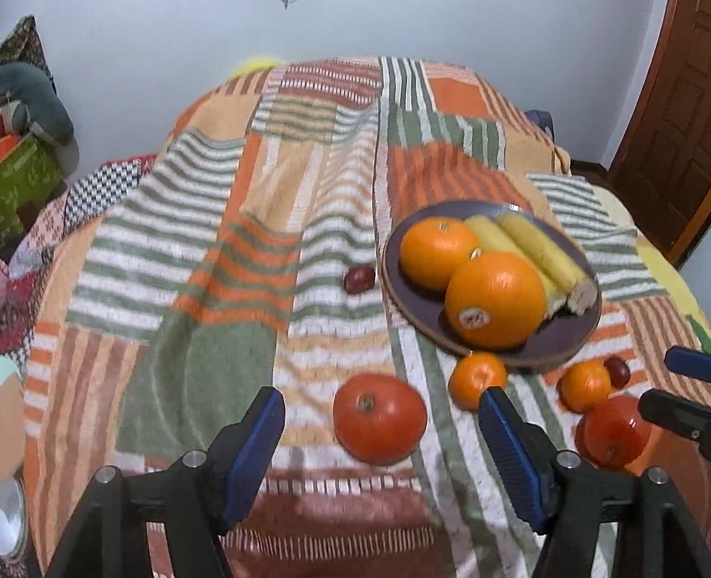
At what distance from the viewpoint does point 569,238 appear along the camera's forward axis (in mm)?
311

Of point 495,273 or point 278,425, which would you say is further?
point 495,273

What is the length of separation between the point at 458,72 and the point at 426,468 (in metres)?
0.775

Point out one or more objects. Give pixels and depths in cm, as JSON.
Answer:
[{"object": "purple plate", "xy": [421, 311], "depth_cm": 23.6}]

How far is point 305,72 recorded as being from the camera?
1.651ft

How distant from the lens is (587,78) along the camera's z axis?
4.122ft

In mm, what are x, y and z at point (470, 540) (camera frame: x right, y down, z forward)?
(57, 130, 129)

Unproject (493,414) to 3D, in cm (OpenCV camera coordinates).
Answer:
(4.2, 3.9, 9.2)

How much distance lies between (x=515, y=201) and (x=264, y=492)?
37.5 cm

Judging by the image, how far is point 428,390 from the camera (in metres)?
0.201

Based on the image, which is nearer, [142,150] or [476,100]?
[476,100]

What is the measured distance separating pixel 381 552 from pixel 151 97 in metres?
1.515

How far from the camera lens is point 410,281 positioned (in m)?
0.259

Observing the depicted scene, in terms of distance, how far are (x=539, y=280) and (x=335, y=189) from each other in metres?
0.214

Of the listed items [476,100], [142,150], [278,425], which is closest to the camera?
[278,425]

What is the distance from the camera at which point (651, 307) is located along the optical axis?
24.7 cm

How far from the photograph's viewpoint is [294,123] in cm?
43.6

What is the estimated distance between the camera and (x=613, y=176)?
1.672m
